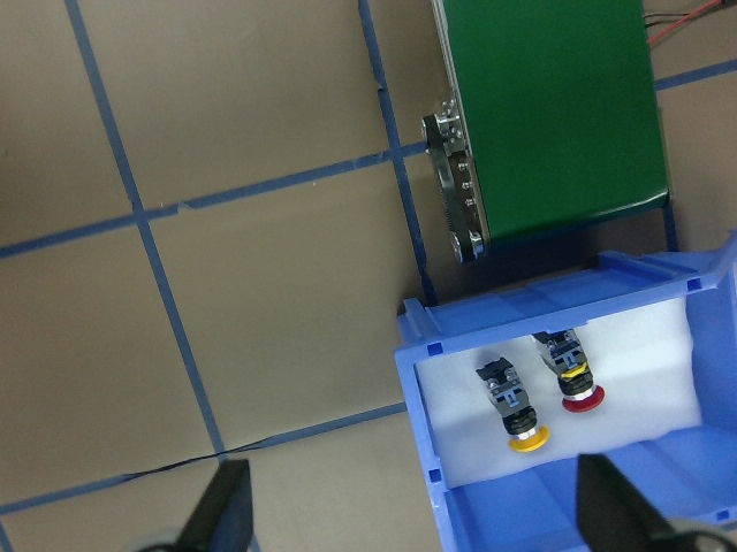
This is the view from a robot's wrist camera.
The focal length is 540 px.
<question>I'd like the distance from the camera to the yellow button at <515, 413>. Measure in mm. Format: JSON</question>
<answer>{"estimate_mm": 473}</answer>
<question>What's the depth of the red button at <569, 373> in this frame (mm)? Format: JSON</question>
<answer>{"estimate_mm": 464}</answer>
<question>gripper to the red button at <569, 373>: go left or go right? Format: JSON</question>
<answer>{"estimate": "right"}</answer>
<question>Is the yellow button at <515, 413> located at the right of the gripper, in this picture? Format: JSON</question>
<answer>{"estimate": true}</answer>
